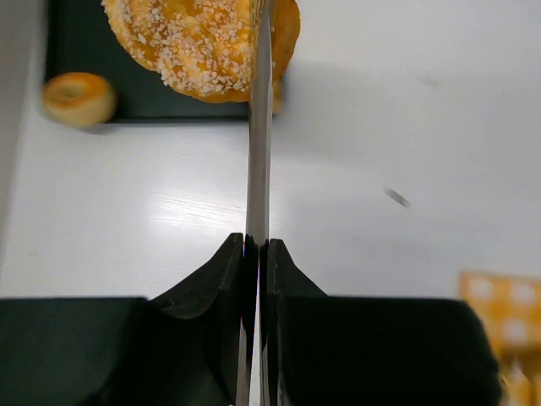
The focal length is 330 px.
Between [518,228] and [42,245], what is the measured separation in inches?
25.64

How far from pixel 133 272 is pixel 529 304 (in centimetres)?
52.5

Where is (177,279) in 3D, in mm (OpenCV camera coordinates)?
(-128, 100, 453)

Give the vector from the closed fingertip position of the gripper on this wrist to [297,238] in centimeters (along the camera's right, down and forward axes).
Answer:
(4.3, 2.7, 30.0)

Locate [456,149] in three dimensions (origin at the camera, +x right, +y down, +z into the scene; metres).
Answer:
(0.252, -0.077, 0.446)

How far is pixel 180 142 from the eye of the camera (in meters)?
0.46

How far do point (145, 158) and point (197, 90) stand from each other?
1.000ft

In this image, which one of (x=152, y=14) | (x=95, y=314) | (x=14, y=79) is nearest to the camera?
(x=95, y=314)

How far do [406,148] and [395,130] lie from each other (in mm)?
28

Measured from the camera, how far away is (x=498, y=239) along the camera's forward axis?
1.436ft

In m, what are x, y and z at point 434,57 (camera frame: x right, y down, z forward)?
(0.225, -0.204, 0.453)

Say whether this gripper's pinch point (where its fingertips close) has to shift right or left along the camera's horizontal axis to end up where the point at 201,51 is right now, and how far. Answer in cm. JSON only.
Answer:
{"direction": "left", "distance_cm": 3.2}

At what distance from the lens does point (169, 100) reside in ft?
1.52

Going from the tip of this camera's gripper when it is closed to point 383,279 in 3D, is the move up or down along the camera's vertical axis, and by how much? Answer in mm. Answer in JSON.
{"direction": "down", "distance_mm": 81}

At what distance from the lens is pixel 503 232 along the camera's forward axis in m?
0.44

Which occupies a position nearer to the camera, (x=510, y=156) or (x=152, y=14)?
(x=152, y=14)

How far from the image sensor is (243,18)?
0.594 ft

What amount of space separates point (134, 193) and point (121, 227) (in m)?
0.05

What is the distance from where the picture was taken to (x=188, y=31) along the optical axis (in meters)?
0.18

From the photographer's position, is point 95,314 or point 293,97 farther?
point 293,97

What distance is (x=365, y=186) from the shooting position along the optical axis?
17.72 inches

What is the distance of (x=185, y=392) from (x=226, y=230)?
15.54 inches

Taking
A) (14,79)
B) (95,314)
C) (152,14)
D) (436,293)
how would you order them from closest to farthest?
1. (95,314)
2. (152,14)
3. (436,293)
4. (14,79)

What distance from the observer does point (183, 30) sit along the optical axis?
18.3 cm

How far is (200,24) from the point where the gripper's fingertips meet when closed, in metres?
0.13

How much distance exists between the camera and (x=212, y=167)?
0.46m

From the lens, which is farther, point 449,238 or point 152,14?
point 449,238
